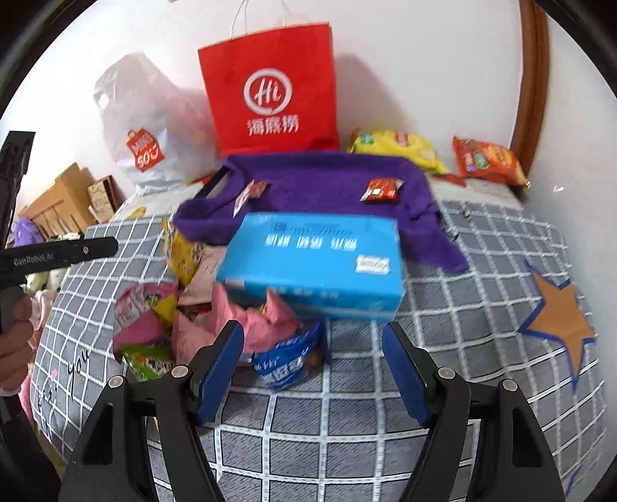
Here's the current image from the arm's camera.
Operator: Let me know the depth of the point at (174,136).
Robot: 0.345 metres
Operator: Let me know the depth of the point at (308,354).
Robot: 0.165 metres
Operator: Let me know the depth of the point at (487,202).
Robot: 0.325 metres
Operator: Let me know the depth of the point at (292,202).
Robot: 0.341 metres
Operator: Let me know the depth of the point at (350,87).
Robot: 0.398 metres
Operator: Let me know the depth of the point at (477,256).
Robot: 0.247 metres
